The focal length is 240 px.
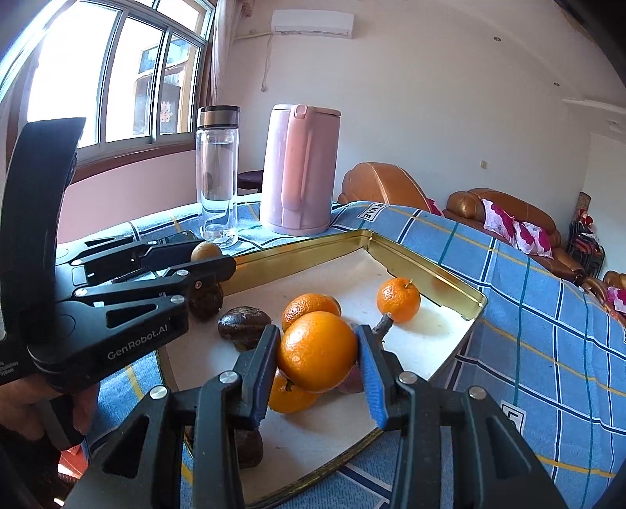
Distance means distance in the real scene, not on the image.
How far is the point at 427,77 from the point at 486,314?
267.8 centimetres

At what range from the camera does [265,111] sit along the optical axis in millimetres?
2005

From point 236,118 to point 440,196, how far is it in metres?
2.630

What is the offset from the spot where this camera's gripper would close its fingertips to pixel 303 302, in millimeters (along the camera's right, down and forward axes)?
(-10, -11, 57)

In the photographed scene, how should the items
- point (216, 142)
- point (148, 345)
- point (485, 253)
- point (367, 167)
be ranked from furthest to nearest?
point (367, 167)
point (485, 253)
point (216, 142)
point (148, 345)

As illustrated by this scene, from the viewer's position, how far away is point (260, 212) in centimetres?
47.7

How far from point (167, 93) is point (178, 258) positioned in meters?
2.183

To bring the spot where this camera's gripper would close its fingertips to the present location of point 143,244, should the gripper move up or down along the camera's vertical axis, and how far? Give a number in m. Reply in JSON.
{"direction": "up", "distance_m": 0.054}

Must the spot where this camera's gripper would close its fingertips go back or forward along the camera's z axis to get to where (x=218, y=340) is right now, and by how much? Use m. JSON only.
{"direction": "forward", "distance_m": 0.060}

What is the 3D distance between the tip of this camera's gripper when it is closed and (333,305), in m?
0.063

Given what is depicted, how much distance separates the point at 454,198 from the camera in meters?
2.221

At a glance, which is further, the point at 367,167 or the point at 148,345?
the point at 367,167

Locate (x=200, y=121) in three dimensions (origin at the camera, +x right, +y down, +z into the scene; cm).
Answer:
(-16.2, -20.9, 26.4)

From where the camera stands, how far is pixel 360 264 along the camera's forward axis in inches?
12.87

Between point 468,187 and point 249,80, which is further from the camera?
point 468,187

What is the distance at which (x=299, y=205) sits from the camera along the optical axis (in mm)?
349

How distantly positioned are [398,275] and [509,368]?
19.2cm

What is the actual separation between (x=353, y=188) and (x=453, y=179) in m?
1.426

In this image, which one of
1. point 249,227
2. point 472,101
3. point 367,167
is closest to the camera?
point 249,227

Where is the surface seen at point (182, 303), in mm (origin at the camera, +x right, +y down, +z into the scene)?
(-62, 16, 99)

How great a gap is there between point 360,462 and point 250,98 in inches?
105.64

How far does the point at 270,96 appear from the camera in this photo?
1.921 m

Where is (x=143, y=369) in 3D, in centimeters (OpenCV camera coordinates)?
(-14.4, 8.4, 15.0)

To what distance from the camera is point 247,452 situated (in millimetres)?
96

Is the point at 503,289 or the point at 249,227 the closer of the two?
the point at 503,289

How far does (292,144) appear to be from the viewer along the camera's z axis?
294 millimetres

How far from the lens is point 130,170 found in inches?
39.09
